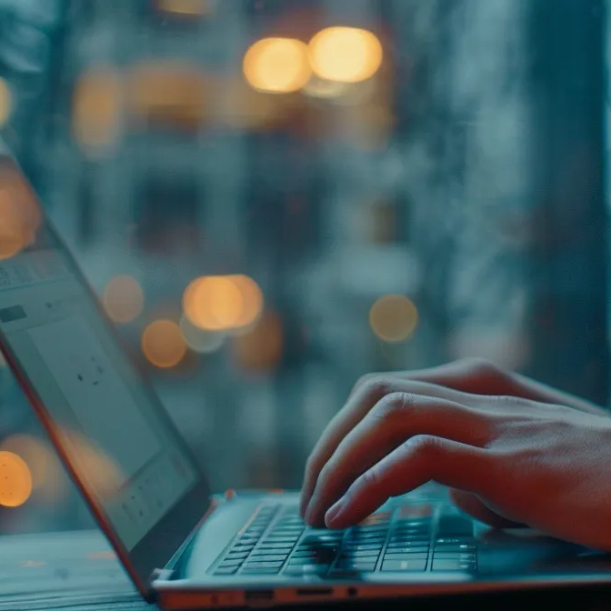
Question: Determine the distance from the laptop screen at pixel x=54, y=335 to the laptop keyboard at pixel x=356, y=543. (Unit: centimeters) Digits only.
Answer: 16.8

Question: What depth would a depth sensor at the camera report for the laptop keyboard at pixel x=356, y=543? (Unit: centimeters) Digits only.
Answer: 44.8

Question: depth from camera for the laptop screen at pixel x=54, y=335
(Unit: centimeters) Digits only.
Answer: 46.5

